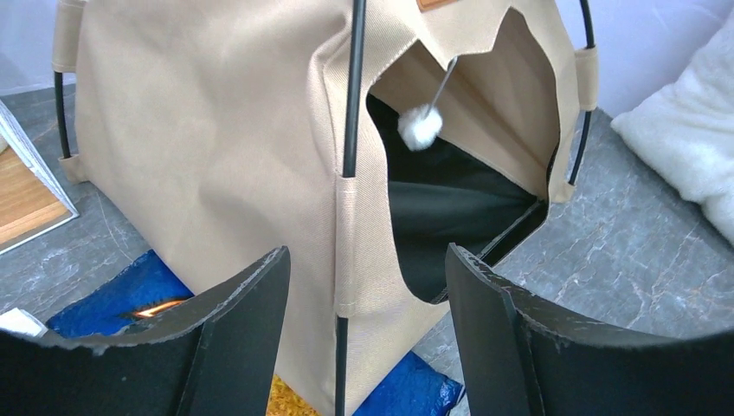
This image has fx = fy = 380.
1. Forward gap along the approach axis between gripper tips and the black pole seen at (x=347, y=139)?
approx. 54 millimeters
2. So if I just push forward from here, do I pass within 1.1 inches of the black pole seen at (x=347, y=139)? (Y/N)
Y
